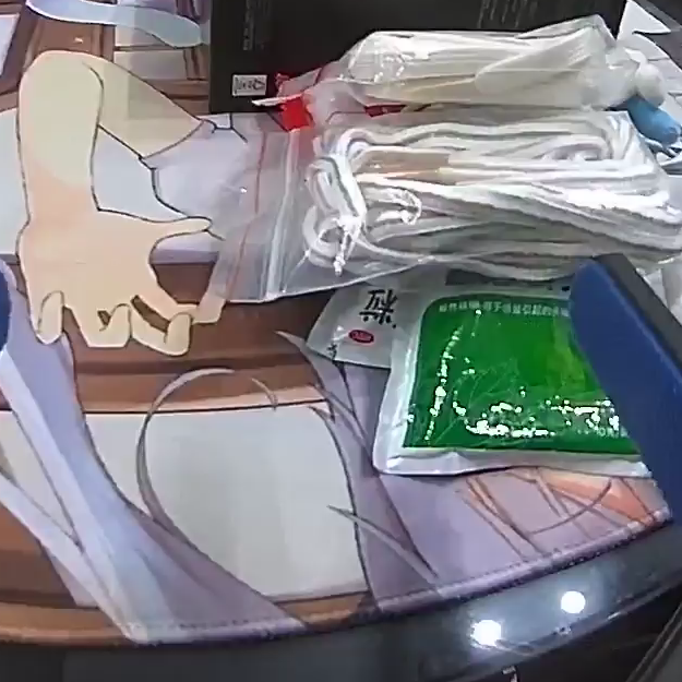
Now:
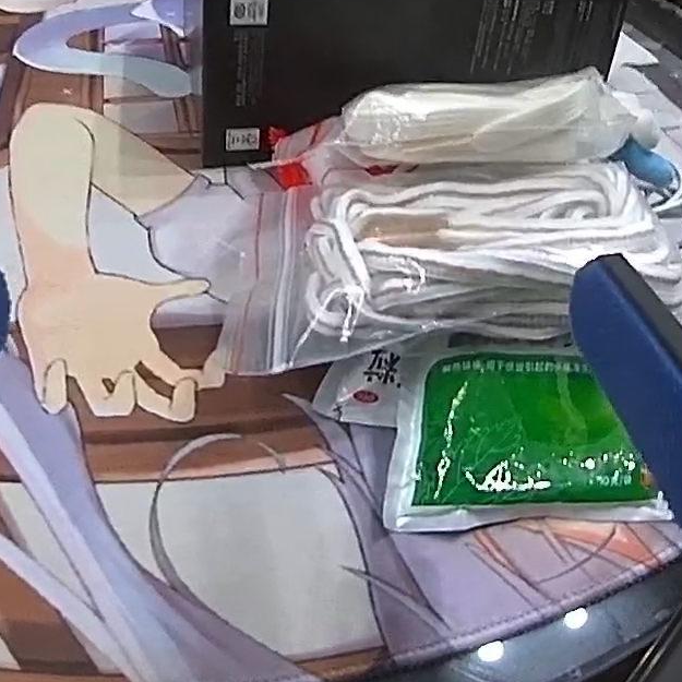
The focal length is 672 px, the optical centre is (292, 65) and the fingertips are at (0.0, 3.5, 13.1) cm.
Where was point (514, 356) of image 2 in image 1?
[512, 297]
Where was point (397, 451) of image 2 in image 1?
[390, 390]
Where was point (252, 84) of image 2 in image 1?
[260, 28]
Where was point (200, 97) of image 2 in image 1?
[208, 45]
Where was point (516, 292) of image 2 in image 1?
[514, 230]
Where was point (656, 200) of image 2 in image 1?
[661, 157]
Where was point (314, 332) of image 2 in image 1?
[308, 262]
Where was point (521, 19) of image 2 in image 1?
out of view
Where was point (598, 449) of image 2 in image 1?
[595, 397]
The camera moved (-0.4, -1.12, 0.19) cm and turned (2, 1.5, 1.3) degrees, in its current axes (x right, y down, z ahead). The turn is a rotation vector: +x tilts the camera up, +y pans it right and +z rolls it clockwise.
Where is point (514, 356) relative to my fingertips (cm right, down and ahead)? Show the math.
Match in image 1: (512, 297)
Lens distortion: too large to triangulate
Depth by eye ~ 15.1 cm
Right of the camera ~ 5.6 cm
Down from the camera ~ 7.3 cm
From the fingertips = (right, down, depth) - fingertips = (5.6, 7.3, 15.1) - (0.0, 3.5, 13.1) = (5.6, 3.8, 2.0) cm
Is that point where the fingertips would close? no
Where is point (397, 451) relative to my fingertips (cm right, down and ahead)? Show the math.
Match in image 1: (390, 390)
Lens distortion: too large to triangulate
Depth by eye ~ 14.1 cm
Right of the camera ~ 2.5 cm
Down from the camera ~ 9.3 cm
From the fingertips = (right, down, depth) - fingertips = (2.5, 9.3, 14.1) - (0.0, 3.5, 13.1) = (2.5, 5.8, 1.0) cm
Is that point where the fingertips would close? no
